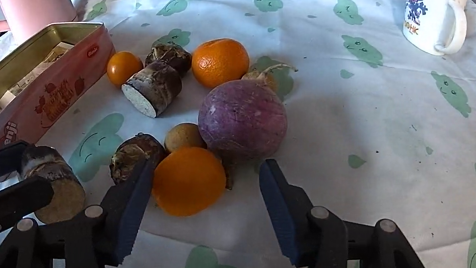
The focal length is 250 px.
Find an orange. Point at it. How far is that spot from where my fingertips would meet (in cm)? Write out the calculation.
Where the fingertips would meet: at (206, 168), depth ≈ 12.9 cm
Orange: at (189, 179), depth ≈ 11.4 cm
Forward = object depth - fingertip depth = 11.4 - 12.9 = -1.5 cm
Right of the fingertips ≈ -0.8 cm
Down from the fingertips ≈ 0.2 cm
Distance = √(forward² + right² + down²) = √((-1.5)² + (-0.8)² + 0.2²) = 1.7 cm
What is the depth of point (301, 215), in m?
0.075
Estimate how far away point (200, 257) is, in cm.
10.8
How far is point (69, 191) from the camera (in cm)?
11.9
